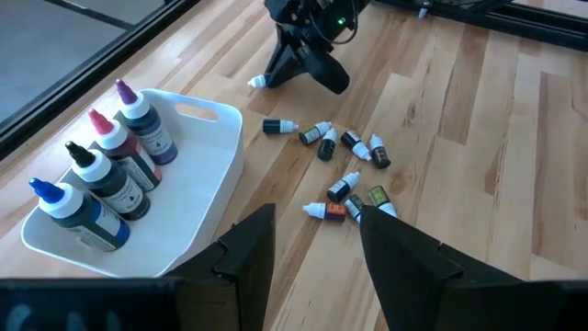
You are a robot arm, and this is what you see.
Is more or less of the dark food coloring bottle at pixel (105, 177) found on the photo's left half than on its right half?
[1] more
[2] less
1
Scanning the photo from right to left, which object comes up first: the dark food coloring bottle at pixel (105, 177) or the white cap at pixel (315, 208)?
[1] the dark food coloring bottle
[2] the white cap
2
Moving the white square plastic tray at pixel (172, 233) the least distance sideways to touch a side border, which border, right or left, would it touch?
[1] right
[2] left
2
